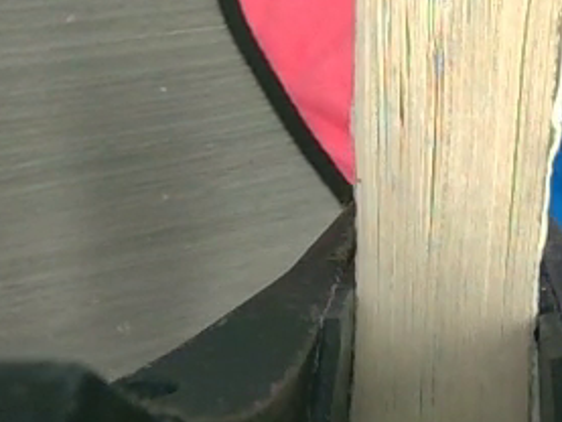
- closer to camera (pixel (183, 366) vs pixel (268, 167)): pixel (183, 366)
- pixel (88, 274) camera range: 42.6cm
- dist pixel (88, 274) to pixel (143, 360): 4.6cm
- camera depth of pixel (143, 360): 42.7cm
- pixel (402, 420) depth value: 11.1cm
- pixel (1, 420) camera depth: 3.8cm
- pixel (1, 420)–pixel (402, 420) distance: 8.0cm
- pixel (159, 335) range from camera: 43.0cm
